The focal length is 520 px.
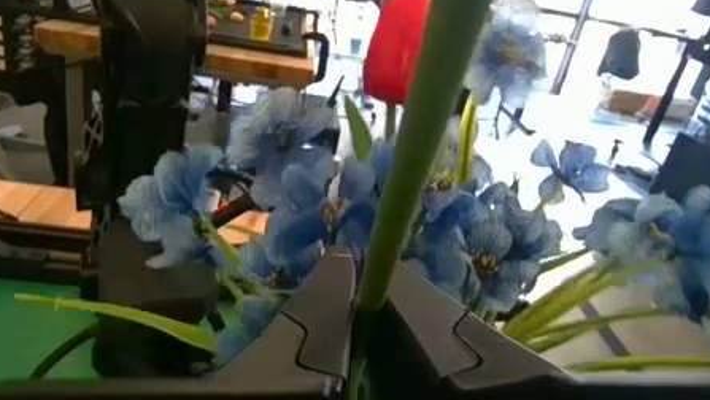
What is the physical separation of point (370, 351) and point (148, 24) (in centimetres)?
21.5

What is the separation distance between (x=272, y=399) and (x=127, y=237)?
0.26m

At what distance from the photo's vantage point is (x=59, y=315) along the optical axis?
44.4 centimetres

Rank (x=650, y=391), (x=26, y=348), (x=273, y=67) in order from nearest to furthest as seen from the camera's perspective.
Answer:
(x=650, y=391) < (x=26, y=348) < (x=273, y=67)

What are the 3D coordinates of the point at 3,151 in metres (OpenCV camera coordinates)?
(-1.534, -0.211, 2.127)

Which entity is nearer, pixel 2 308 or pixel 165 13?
pixel 165 13

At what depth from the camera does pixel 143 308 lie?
24.3 cm

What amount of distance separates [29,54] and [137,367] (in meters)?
1.50

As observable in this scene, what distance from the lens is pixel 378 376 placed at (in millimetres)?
90

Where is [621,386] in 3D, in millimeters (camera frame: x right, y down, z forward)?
(18, 13, 37)

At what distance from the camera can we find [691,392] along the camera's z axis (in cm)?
3.7

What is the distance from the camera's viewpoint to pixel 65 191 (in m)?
0.63

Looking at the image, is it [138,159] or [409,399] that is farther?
[138,159]

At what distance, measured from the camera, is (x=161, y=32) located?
247mm

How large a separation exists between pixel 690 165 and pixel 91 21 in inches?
125.41

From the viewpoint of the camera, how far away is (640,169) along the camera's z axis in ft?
11.77

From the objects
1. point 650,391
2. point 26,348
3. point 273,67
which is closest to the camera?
point 650,391

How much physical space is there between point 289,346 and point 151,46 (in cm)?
22.5

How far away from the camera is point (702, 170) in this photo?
3000 mm

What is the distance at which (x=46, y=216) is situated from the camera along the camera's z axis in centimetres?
56.3

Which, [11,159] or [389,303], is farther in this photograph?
[11,159]

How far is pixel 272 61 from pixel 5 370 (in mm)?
1163

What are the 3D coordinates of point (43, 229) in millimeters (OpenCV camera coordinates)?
(-329, 31, 520)
